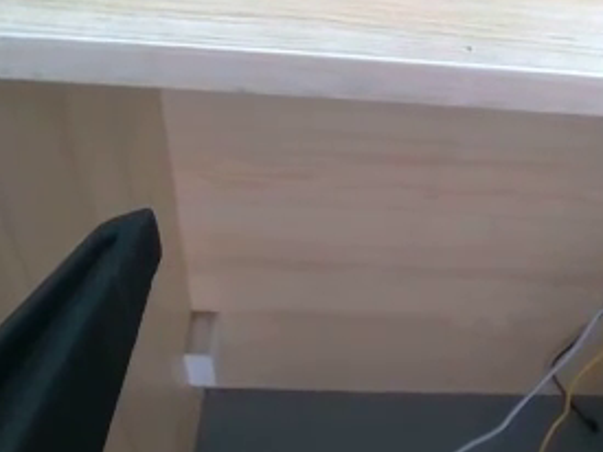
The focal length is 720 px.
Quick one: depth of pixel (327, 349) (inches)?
It's 44.5 in away.
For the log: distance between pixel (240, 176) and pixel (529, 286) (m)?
roughly 0.440 m
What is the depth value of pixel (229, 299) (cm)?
I'd estimate 105.2 cm.
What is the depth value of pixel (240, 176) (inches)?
The camera is 35.0 in from pixel (240, 176).
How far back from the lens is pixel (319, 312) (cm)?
The camera is 106.9 cm from pixel (319, 312).
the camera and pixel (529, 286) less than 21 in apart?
no
